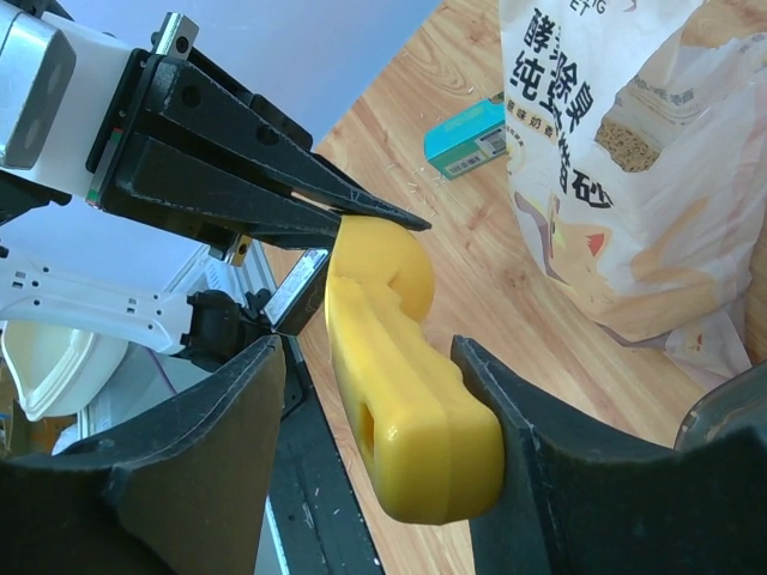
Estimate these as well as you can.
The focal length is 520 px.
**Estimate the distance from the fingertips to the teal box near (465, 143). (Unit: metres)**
About 0.443 m.

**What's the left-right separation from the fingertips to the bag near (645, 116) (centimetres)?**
Approximately 13.8 cm right.

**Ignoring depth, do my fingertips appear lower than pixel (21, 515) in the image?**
No.

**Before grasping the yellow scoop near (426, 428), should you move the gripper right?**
yes

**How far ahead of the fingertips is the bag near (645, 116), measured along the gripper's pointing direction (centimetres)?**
13.6 cm or so.

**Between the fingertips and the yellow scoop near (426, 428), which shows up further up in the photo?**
The fingertips are further up in the photo.

